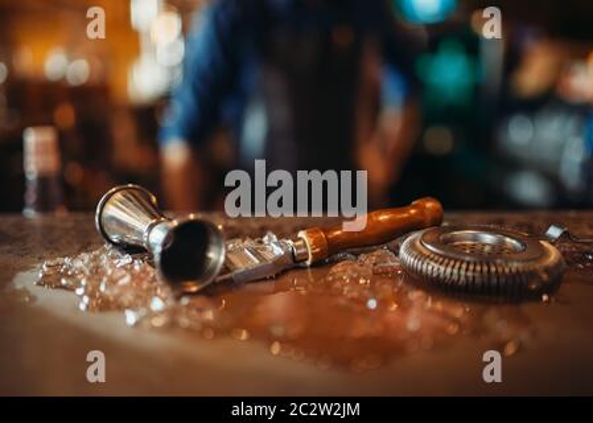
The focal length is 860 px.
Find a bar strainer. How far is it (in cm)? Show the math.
Position in the image: (482, 261)
Endpoints: (400, 253), (563, 270)
Span in pixels = √((563 − 400)² + (270 − 253)²) = 164 px
Actual span ≈ 8.8 cm
Depth = focal length × actual span / span in pixels = 860 × 8.8 / 164 = 46.1 cm
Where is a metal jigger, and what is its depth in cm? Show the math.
Position in the image: (161, 237)
Endpoints: (101, 198), (218, 272)
Span in pixels = √((218 − 101)² + (272 − 198)²) = 138 px
Actual span ≈ 7.7 cm
Depth = focal length × actual span / span in pixels = 860 × 7.7 / 138 = 48.0 cm
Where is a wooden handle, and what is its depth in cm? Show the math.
Position in the image: (373, 229)
Endpoints: (307, 249), (441, 209)
Span in pixels = √((441 − 307)² + (249 − 209)²) = 140 px
Actual span ≈ 8.5 cm
Depth = focal length × actual span / span in pixels = 860 × 8.5 / 140 = 52.2 cm
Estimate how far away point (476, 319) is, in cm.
44.5
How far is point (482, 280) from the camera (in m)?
0.455
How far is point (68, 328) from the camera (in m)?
0.440
